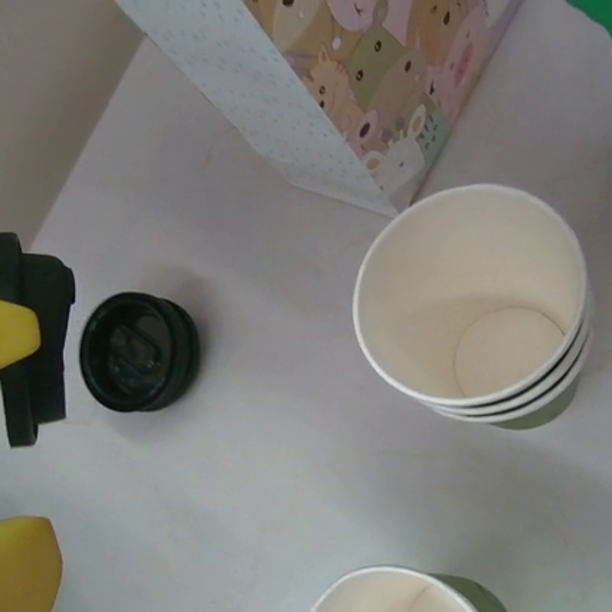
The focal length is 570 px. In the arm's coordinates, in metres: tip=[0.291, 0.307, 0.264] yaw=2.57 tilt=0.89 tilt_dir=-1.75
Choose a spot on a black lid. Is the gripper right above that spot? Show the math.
Black lid: pixel (138, 346)
Spot straight below the gripper: (532, 543)
Error right in the image ≈ -0.270 m
Error up in the image ≈ 0.141 m
Image right, in the arm's axes = (cos(yaw), sin(yaw)) = (cos(2.57), sin(2.57)) = (-0.841, 0.541)
Image up, in the arm's axes = (-sin(yaw), cos(yaw)) = (-0.541, -0.841)
Move = error right · image right + error up · image up = -0.270 · (-0.841, 0.541) + 0.141 · (-0.541, -0.841) = (0.151, -0.265) m
Goal = tip + move = (0.291, 0.307) + (0.151, -0.265) = (0.442, 0.042) m
Distance to move = √(0.151² + (-0.265)²) = 0.305 m
Lined up (within 0.02 m)? 0.305 ≥ 0.02, so no
